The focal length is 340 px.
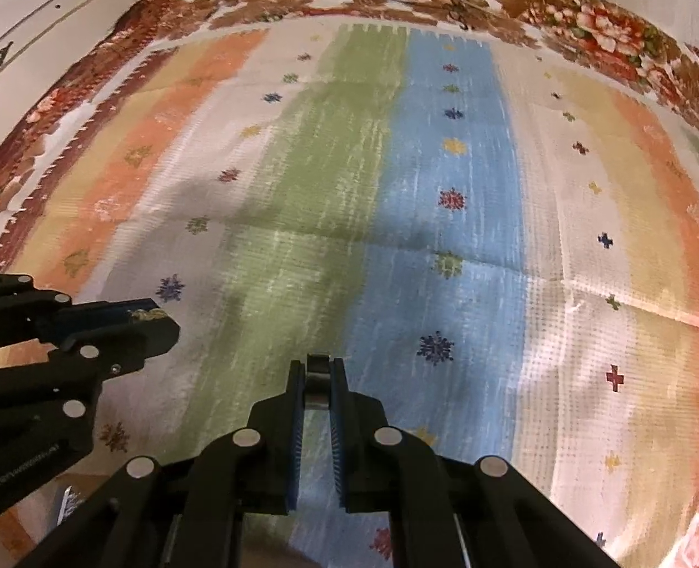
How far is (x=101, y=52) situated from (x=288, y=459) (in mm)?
939

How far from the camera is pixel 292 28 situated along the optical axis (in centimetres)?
42.8

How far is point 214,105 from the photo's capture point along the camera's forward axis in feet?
1.088

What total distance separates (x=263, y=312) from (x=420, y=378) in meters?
0.108

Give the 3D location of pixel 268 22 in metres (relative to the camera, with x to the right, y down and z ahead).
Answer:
(-0.128, -0.457, 0.453)

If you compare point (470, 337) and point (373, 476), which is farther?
point (470, 337)

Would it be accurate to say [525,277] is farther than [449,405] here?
Yes

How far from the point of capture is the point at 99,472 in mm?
160

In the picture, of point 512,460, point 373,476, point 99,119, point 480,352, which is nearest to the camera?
point 373,476

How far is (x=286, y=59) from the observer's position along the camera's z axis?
37.4cm

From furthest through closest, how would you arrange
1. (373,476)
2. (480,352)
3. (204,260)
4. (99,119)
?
(99,119)
(204,260)
(480,352)
(373,476)

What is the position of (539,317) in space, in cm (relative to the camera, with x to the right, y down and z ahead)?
(12.8, 2.2, 20.3)

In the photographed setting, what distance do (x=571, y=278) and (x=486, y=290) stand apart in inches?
2.90

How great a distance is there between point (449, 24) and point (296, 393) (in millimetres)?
594

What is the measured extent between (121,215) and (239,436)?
28.6 centimetres

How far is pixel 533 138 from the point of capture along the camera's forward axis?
0.924 ft

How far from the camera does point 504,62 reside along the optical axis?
0.361m

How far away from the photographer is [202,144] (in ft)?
0.982

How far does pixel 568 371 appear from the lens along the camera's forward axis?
0.186 meters

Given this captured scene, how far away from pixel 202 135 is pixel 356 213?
0.645ft

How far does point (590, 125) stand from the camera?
0.979 feet

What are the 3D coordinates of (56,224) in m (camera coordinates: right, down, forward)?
(-0.324, -0.070, 0.273)

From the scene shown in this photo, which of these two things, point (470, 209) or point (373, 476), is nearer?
point (373, 476)
